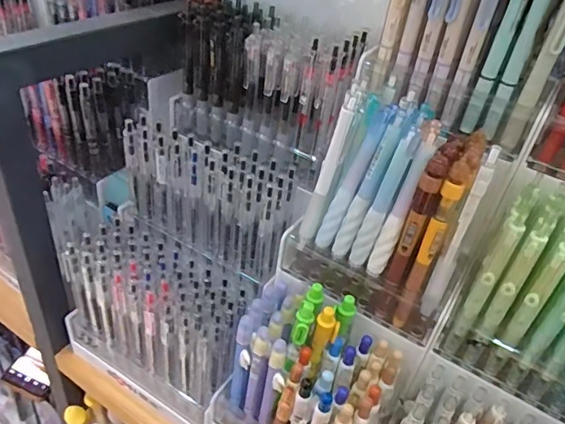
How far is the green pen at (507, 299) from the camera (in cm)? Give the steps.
Opposite edges: (549, 219), (465, 363)
Actual span across the line of sight ≈ 11.3 cm
Span in pixels = √((549 − 465)² + (363 − 219)²) = 167 px
Focal length ≈ 480 px
Distance = focal length × actual span ÷ span in pixels = 480 × 11.3 ÷ 167 = 32.5 cm
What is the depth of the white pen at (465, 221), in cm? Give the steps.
Opposite edges: (498, 146), (424, 314)
Actual span across the line of sight ≈ 12.6 cm
Span in pixels = √((498 − 424)² + (314 − 146)²) = 184 px
Distance = focal length × actual span ÷ span in pixels = 480 × 12.6 ÷ 184 = 32.9 cm
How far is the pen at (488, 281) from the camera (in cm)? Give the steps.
Opposite edges: (520, 213), (449, 354)
Actual span across the line of sight ≈ 10.8 cm
Span in pixels = √((520 − 449)² + (354 − 213)²) = 158 px
Distance = focal length × actual span ÷ span in pixels = 480 × 10.8 ÷ 158 = 32.8 cm
